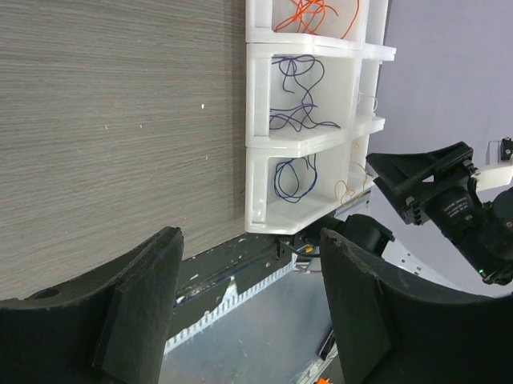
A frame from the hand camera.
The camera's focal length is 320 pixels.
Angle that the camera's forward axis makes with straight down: 52 deg
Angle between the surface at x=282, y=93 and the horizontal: 1 deg
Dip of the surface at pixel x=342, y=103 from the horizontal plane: 81 deg
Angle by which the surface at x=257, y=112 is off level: 45 deg
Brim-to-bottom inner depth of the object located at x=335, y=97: 7.4 cm
